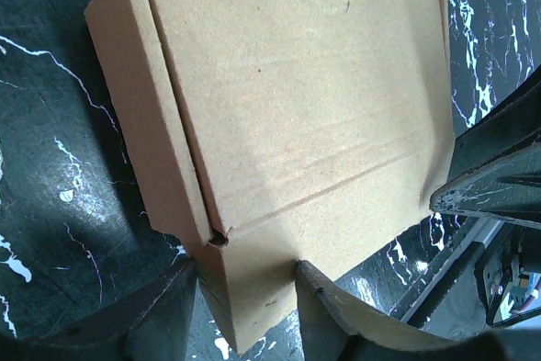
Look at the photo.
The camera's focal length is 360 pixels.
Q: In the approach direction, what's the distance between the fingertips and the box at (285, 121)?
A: Roughly 0.032 meters
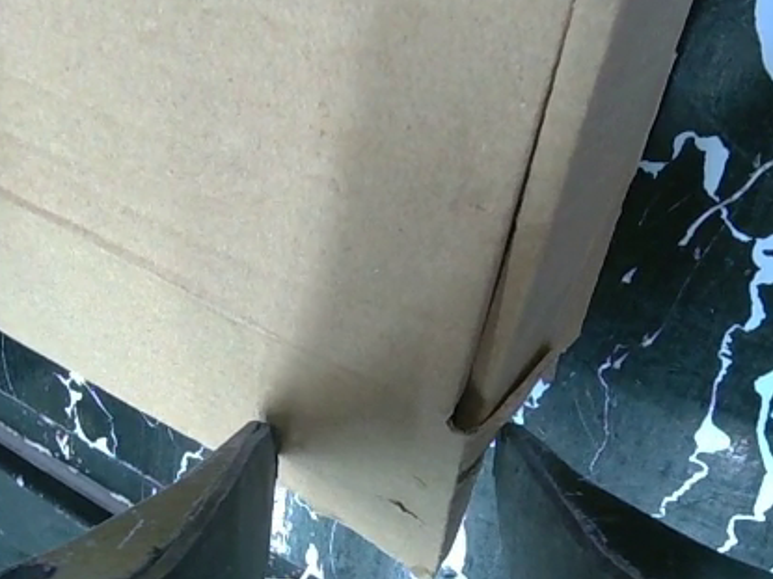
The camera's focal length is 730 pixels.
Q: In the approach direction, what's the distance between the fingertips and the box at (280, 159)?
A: Roughly 0.019 meters
